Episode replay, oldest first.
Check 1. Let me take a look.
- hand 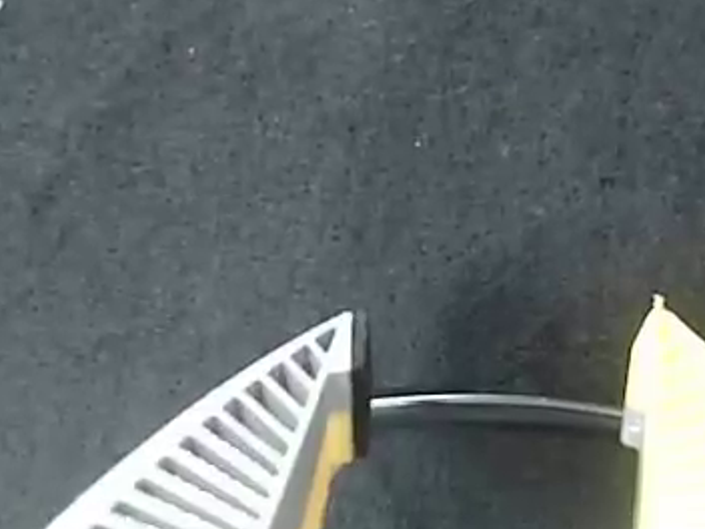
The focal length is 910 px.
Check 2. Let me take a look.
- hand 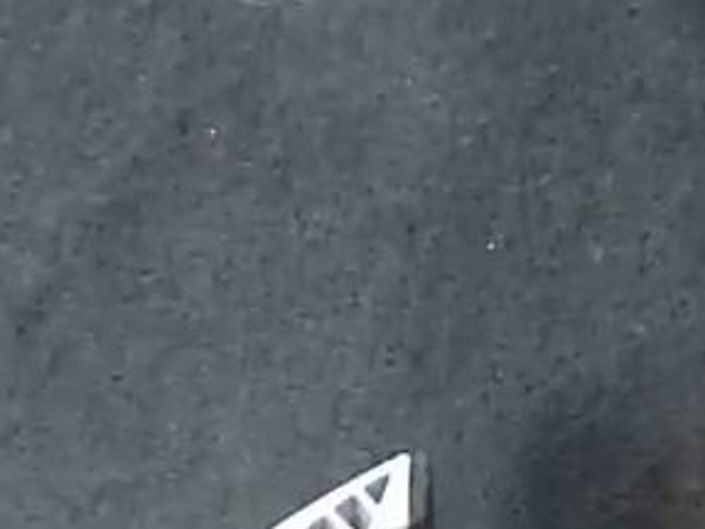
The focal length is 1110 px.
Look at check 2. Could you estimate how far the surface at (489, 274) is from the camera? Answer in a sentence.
Its depth is about 5.6 inches.
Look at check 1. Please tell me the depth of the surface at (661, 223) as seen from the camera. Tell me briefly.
Approximately 5.2 inches.
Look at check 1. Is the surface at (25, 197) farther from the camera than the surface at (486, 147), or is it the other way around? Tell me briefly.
Farther: the surface at (25, 197)
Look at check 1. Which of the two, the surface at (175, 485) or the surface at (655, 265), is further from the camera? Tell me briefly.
The surface at (655, 265).
